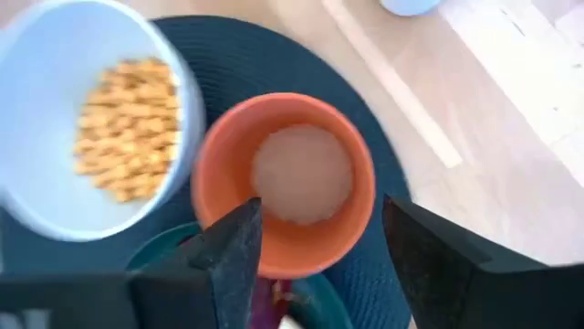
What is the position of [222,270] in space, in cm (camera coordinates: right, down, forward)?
(-1.4, 2.2, 6.2)

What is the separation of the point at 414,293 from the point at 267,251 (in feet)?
0.271

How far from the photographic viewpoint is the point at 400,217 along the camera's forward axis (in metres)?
0.090

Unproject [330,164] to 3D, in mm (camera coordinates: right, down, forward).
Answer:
(27, 0, 203)

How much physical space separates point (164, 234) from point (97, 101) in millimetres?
113

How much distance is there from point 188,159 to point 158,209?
83mm

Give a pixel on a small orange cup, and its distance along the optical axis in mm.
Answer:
[287,184], 208 mm

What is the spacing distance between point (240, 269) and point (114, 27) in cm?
21.6

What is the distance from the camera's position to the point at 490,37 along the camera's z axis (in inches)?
7.97

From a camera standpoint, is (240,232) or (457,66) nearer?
(240,232)

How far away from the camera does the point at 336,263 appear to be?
222mm

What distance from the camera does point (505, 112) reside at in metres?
0.201

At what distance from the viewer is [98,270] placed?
0.856ft

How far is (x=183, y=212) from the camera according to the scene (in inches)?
9.60

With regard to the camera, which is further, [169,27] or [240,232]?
[169,27]

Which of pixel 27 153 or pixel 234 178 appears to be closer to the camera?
pixel 234 178

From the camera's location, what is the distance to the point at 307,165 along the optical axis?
206 millimetres

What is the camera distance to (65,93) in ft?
0.711
